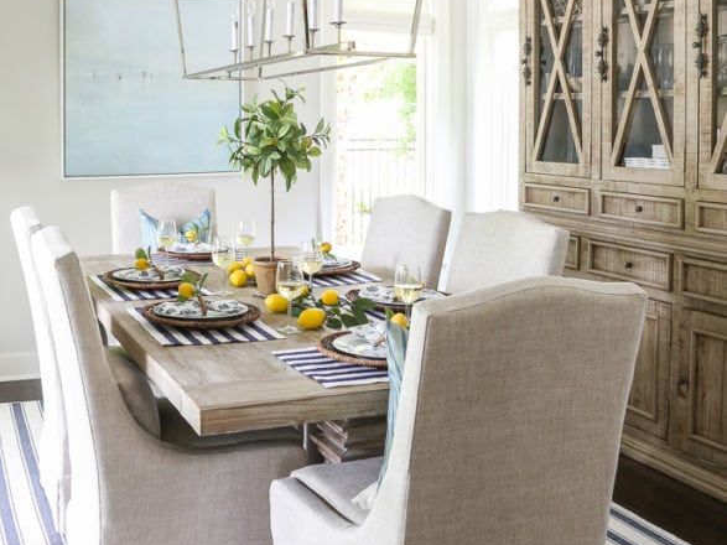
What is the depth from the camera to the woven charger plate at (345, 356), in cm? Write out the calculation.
Edge pixels: (321, 337), (386, 366)
Real size across the line of sight ≈ 16.7 cm
Size in pixels = √((386 - 321)² + (366 - 337)²) = 71 px
Focal length ≈ 940 px
Depth = focal length × real size / size in pixels = 940 × 16.7 / 71 = 221.1 cm
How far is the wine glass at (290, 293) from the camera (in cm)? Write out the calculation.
Edge pixels: (284, 260), (291, 333)
Real size across the line of sight ≈ 21.8 cm
Size in pixels = √((291 - 284)² + (333 - 260)²) = 73 px
Depth = focal length × real size / size in pixels = 940 × 21.8 / 73 = 280.7 cm
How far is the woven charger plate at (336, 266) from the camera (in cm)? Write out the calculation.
Edge pixels: (317, 270), (358, 267)
Real size across the line of sight ≈ 14.9 cm
Size in pixels = √((358 - 317)² + (270 - 267)²) = 41 px
Depth = focal length × real size / size in pixels = 940 × 14.9 / 41 = 341.6 cm
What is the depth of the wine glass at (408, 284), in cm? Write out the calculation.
Edge pixels: (408, 265), (408, 308)
Real size across the line of sight ≈ 12.1 cm
Size in pixels = 308 - 265 = 43 px
Depth = focal length × real size / size in pixels = 940 × 12.1 / 43 = 264.5 cm
